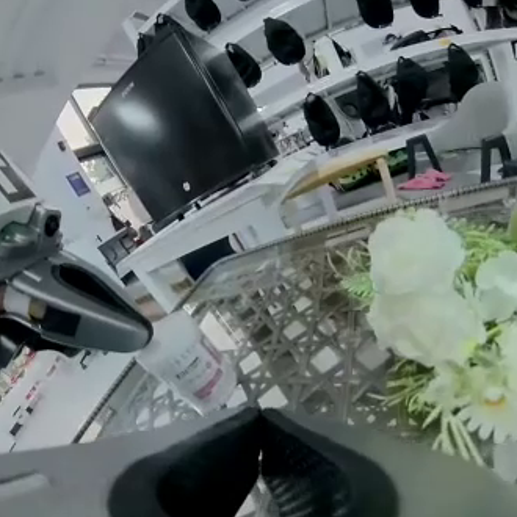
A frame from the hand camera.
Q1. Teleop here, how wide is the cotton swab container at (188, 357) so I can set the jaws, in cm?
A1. It's about 5.4 cm across.

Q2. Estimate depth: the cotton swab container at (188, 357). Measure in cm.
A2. Approximately 18.0 cm.

